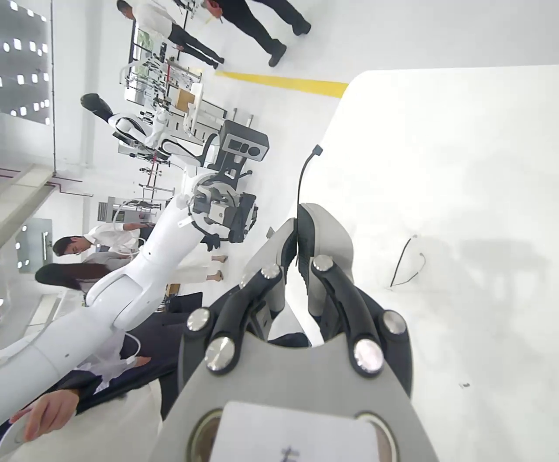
- Now determine: the spot at 408,184 or the spot at 477,143, which is farther from the camera?
= spot at 408,184
- How far away from the viewer does the white table at 437,153 sit (inches)? No need to be exact. Number only.
= 12
- what is distance between the spot at 201,77 and the white table at 437,153
I need it in inches. No need to be exact. Number only.
= 258
